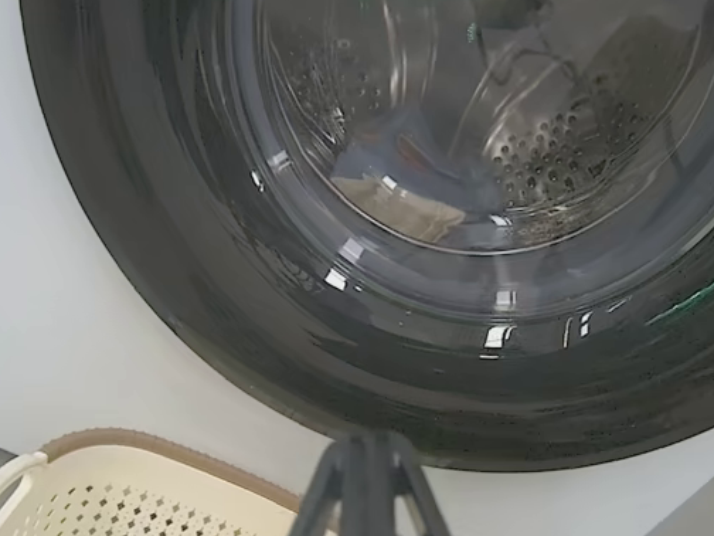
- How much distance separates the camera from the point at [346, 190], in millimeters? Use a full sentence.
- From the lens, the point at [346, 190] is about 424 millimeters away.
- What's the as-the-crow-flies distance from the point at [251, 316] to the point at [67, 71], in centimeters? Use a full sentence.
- The distance from the point at [251, 316] to the point at [67, 71] is 16.2 centimeters.
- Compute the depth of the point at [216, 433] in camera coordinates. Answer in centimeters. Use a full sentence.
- In camera coordinates, the point at [216, 433] has a depth of 50.3 centimeters.
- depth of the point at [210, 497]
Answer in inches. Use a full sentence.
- Seen from the camera, the point at [210, 497] lies at a depth of 19.3 inches.
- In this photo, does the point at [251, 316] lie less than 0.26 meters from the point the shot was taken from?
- no
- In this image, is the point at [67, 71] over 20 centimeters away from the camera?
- yes
